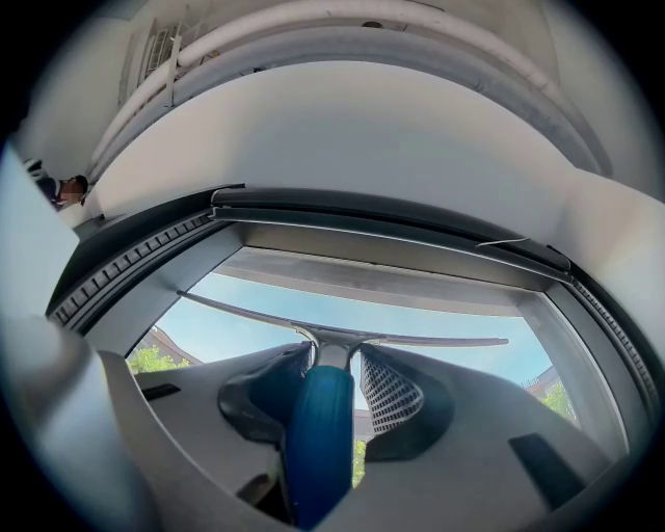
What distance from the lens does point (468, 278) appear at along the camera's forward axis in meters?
0.248

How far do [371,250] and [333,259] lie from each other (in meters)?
0.067

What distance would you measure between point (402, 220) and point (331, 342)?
0.557ft

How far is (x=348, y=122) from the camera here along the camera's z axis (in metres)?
0.220

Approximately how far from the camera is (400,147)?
232 millimetres

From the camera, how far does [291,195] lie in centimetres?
21.0

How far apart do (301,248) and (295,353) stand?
200mm

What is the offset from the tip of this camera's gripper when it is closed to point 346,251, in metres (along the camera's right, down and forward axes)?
(0.024, -0.078, 0.149)

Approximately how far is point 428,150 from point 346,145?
6.00 inches

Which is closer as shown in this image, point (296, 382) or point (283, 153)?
point (296, 382)

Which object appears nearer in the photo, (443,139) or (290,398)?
(290,398)

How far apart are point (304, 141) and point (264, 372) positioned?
1.128 ft

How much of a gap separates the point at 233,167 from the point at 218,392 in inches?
16.31

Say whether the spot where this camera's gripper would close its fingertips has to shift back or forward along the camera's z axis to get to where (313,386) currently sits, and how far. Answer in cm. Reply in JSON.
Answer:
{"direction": "back", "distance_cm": 2.5}

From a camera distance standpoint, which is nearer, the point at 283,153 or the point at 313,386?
the point at 313,386

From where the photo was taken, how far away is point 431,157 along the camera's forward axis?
0.230m

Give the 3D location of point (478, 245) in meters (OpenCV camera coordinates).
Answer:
(0.197, -0.030, 0.173)

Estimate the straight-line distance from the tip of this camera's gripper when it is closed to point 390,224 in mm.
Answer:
149

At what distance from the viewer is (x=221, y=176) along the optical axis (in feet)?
0.974

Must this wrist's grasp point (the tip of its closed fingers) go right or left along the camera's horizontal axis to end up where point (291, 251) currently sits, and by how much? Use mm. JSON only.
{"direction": "left", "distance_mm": 73}

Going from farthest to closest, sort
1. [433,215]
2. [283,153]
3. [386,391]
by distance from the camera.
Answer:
[283,153] > [433,215] > [386,391]

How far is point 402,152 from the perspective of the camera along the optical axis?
0.774 ft

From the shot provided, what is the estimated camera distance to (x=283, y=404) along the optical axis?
0.238 feet

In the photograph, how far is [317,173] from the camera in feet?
0.919

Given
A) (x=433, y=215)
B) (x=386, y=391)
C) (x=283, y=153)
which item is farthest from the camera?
(x=283, y=153)

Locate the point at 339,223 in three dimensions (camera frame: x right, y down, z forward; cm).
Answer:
(0.3, -5.2, 18.5)

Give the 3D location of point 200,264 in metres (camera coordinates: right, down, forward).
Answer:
(-0.196, -0.004, 0.184)
